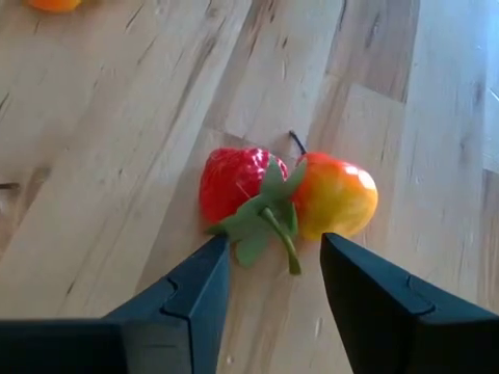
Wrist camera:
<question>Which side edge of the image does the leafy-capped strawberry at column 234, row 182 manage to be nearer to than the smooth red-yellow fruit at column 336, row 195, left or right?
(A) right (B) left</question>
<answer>B</answer>
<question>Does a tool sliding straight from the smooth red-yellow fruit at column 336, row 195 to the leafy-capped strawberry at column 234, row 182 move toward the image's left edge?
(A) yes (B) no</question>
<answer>A</answer>
